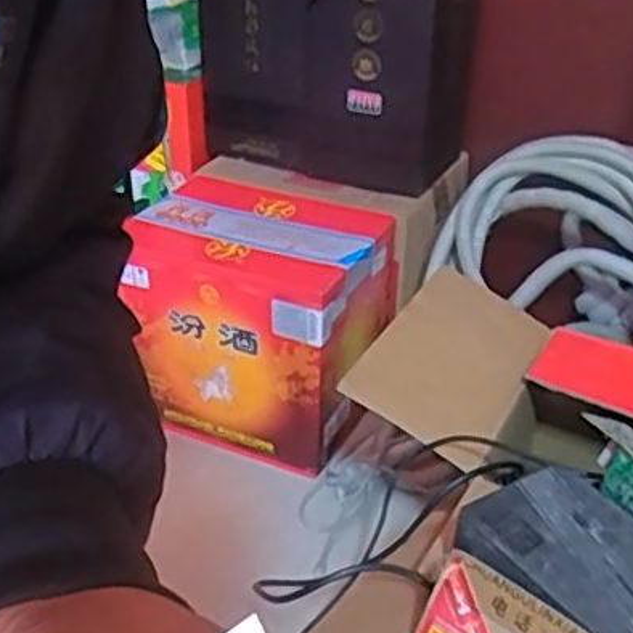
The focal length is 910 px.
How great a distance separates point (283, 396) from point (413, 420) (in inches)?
14.69

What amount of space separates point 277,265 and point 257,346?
10.5 cm

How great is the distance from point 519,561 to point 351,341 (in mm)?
643

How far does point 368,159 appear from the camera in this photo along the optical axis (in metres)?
1.30

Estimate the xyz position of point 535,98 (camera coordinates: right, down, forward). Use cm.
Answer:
(34.0, -33.8, 146.5)

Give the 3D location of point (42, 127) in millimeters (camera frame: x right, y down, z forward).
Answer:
(-90, -62, 297)

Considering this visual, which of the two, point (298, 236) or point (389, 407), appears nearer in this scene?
point (389, 407)

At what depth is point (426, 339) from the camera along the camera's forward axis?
925mm

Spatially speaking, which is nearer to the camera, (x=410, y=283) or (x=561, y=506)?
(x=561, y=506)

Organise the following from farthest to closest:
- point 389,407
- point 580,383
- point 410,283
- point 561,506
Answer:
point 410,283 > point 580,383 > point 389,407 > point 561,506

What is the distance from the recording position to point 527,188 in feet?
4.31

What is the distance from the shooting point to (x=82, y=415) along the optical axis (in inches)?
11.18

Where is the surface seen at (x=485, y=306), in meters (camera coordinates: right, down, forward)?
(0.186, -0.011, 1.017)

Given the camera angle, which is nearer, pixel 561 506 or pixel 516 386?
pixel 561 506

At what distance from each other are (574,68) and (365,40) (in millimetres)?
366

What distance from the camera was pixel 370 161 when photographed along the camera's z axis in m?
1.30

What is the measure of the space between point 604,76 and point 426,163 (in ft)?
1.01

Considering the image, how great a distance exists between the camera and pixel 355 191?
52.65 inches

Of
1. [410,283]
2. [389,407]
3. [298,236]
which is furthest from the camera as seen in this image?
[410,283]

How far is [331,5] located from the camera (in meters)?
1.21

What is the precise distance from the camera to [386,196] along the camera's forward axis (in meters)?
1.32

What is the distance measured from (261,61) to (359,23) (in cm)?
17.3

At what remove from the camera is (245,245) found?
1181 mm
